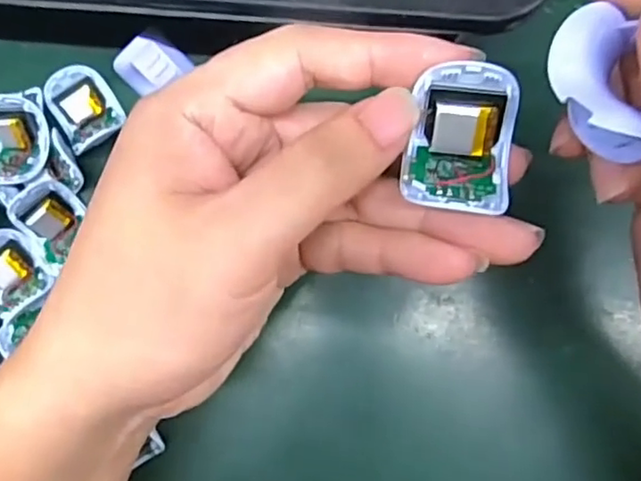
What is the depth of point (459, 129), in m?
0.169
